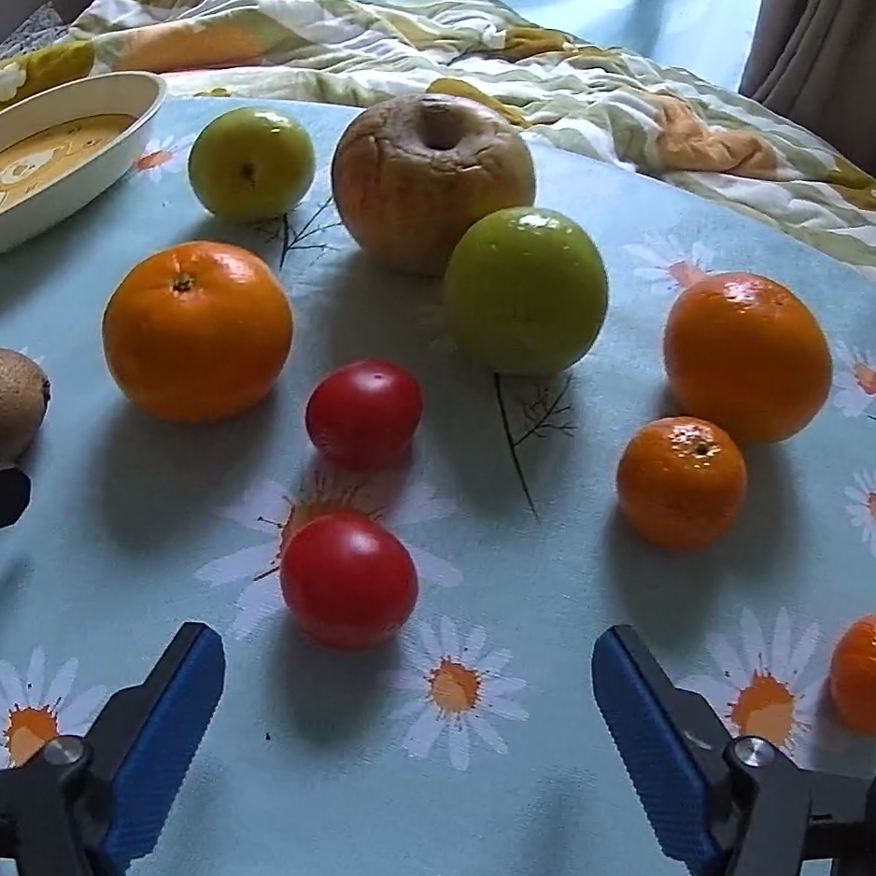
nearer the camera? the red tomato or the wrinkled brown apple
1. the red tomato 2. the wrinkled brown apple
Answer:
1
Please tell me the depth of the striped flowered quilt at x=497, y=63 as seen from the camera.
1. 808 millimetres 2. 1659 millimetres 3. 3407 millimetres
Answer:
1
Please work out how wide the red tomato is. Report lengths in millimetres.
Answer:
33 millimetres
